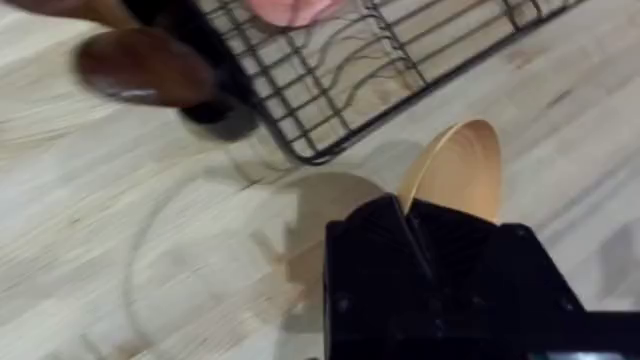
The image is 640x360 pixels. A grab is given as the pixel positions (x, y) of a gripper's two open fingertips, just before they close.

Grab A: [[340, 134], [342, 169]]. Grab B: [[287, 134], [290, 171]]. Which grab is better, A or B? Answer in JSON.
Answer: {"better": "B", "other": "misses"}

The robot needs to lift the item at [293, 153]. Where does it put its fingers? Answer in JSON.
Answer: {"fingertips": [[305, 145], [305, 172]]}

